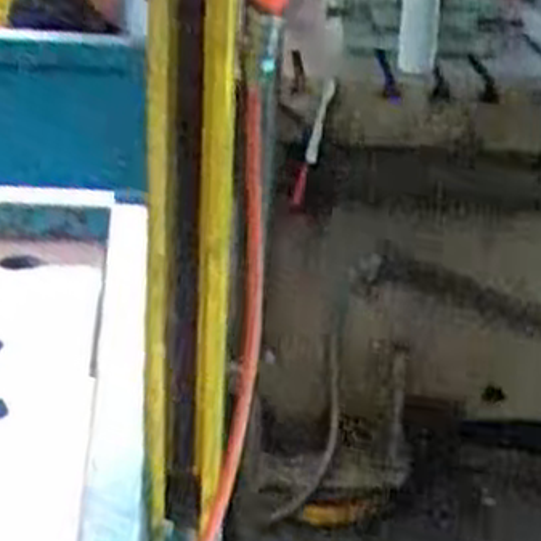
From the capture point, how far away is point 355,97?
251.9 cm

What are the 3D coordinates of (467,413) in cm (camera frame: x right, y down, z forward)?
(45.1, 32.7, 277.1)

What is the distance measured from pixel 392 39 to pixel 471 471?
99.3 cm

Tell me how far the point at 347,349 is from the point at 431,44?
25.10 inches

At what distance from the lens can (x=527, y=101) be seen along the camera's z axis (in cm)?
259.8

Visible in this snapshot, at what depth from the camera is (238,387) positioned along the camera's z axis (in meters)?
0.871

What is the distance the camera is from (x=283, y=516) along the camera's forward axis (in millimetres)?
2632

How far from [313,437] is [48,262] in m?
1.534

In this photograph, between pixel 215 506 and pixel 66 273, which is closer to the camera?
pixel 215 506

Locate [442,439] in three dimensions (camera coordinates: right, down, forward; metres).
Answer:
(0.389, 0.383, 2.750)

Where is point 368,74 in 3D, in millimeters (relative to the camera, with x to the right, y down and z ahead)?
(201, -401, 2514)

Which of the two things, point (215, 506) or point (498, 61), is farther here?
point (498, 61)

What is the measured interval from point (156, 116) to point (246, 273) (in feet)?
0.453

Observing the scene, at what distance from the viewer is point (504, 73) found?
2573 mm

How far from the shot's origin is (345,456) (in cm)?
261.0

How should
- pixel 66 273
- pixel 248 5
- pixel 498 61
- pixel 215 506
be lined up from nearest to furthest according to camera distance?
1. pixel 248 5
2. pixel 215 506
3. pixel 66 273
4. pixel 498 61

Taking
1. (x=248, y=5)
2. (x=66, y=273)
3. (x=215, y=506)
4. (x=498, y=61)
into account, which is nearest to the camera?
(x=248, y=5)

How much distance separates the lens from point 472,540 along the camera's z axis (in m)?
2.681

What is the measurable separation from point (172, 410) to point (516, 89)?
1888 millimetres

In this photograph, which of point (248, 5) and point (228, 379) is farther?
point (228, 379)

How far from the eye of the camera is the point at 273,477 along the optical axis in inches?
103.94

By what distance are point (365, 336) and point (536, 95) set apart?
64.2 cm

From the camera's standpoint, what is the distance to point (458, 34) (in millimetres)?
2506
